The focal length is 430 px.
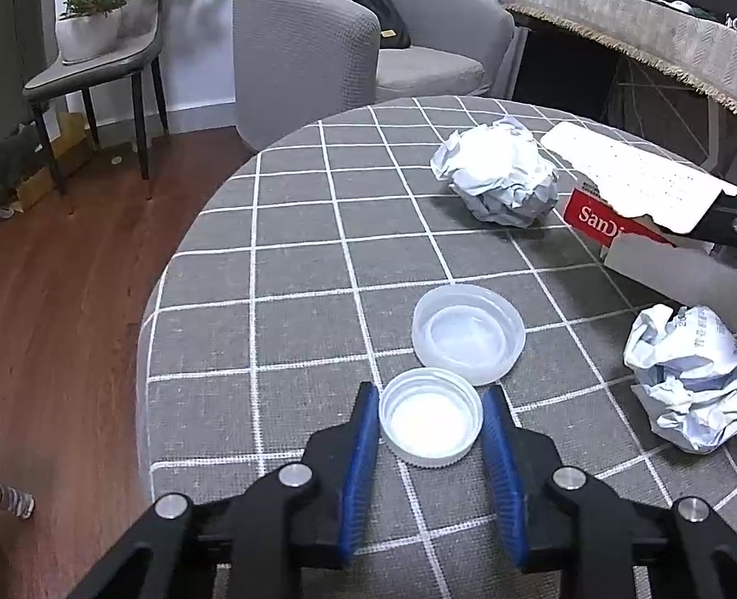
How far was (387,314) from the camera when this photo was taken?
0.16 meters

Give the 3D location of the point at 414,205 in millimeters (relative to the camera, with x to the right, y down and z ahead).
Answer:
(23, -48, 212)

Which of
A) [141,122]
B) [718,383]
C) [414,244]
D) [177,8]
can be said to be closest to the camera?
[718,383]

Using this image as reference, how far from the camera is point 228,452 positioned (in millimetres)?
117

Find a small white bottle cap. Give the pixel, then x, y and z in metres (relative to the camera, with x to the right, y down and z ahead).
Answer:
[432, 422], at (0.019, 0.037, 0.123)

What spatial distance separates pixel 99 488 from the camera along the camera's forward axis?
1.826ft

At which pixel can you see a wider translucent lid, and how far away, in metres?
(468, 332), 0.148 metres

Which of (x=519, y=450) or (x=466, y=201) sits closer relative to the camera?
(x=519, y=450)

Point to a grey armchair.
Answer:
(310, 39)

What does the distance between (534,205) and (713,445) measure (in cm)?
13.2

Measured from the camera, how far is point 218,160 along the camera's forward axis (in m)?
1.27

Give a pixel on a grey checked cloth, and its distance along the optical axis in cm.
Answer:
(296, 260), 17.8 cm

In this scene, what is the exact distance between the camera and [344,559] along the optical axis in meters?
0.07

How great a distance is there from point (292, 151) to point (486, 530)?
226 mm

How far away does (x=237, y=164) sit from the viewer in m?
1.25

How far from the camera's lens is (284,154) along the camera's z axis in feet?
0.80

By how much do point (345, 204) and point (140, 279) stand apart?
861mm

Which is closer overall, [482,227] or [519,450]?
[519,450]

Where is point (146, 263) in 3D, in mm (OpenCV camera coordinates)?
(-542, -83, 926)

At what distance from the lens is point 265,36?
0.82 m

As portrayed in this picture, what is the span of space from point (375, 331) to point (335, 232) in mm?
61
